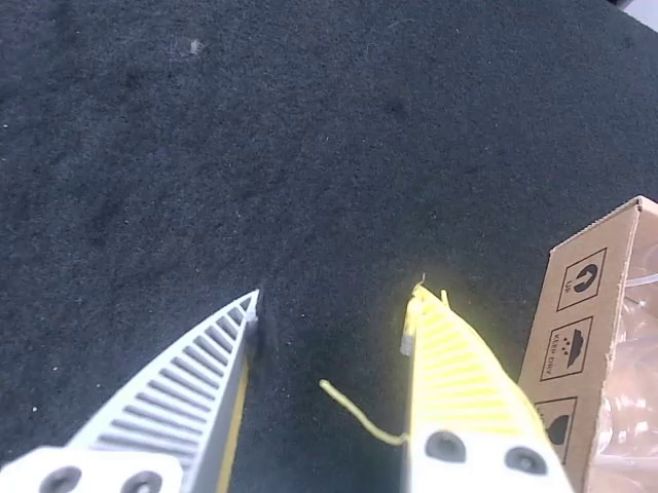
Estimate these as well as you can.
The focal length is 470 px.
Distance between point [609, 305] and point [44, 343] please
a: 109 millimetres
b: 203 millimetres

b

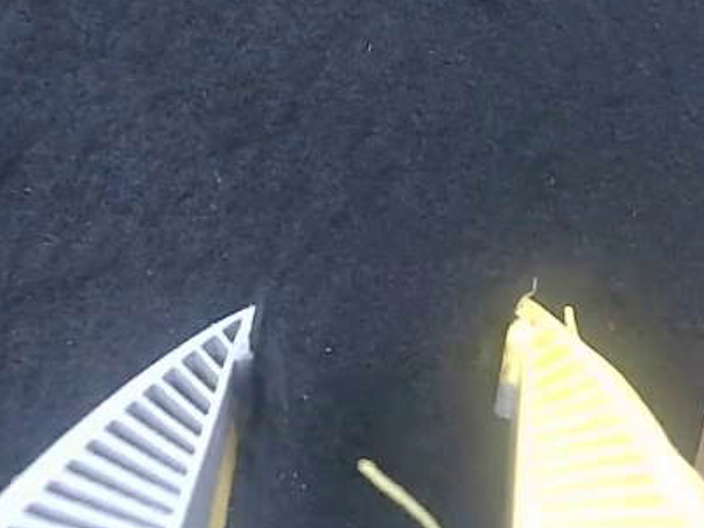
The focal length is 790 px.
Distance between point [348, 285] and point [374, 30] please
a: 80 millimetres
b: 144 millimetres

a

